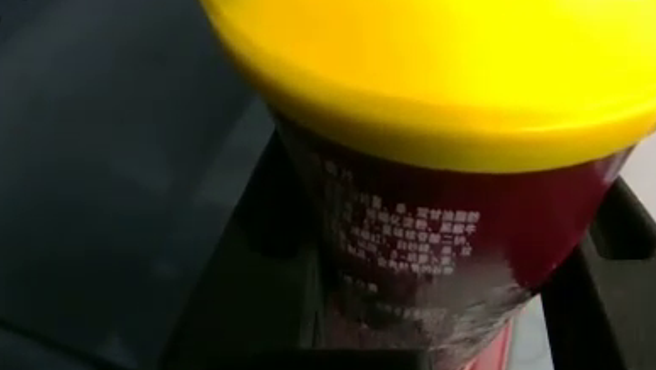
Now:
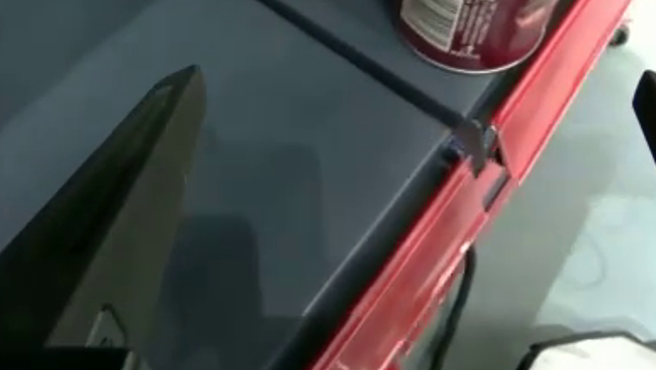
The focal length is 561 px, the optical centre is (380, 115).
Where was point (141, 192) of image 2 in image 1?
on the gripper
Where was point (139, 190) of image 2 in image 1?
on the gripper
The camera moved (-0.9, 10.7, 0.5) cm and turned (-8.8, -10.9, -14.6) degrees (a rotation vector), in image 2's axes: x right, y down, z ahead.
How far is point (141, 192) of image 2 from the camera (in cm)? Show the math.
Same point in image 1: it moves with the camera, so can't triangulate
Depth ≈ 9.5 cm
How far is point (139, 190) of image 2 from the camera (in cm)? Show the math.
Same point in image 1: it moves with the camera, so can't triangulate
Depth ≈ 9.5 cm
